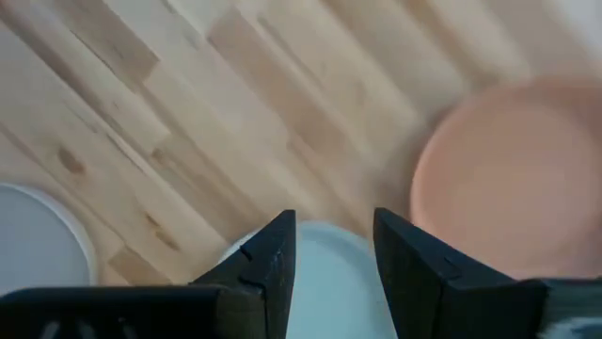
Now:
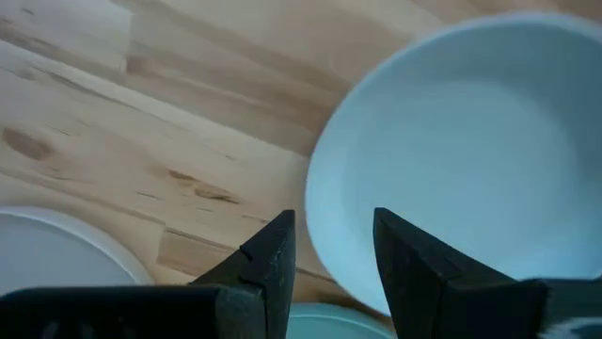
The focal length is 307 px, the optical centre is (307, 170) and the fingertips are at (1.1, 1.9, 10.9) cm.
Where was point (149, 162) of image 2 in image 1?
[136, 205]
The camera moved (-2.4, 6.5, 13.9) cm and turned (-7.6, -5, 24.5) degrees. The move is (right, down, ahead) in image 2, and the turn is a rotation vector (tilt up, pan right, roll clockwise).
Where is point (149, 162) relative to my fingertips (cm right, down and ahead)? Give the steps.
Match in image 1: (136, 205)
Lens distortion: small
Corrected for the turn = (136, 205) rotated by (7.6, 5, -24.5) degrees = (191, 223)
Shift in y = 223 - 162 = 61 px
Pixels from centre = 223 - 170 = 53 px
Depth = (focal length × move down - pixels from centre × move ahead) / shift = (307 × 6.5 - 53 × 13.9) / 61 = (1995.5 - 736.7) / 61 = 1258.8 / 61 = 20.6 cm
Right of the camera ≈ -10.7 cm
Down from the camera ≈ -0.5 cm
From the fingertips = (right, down, depth) - fingertips = (-10.7, -0.5, 20.6) - (1.1, 1.9, 10.9) = (-11.8, -2.4, 9.7) cm
Between the fingers? no
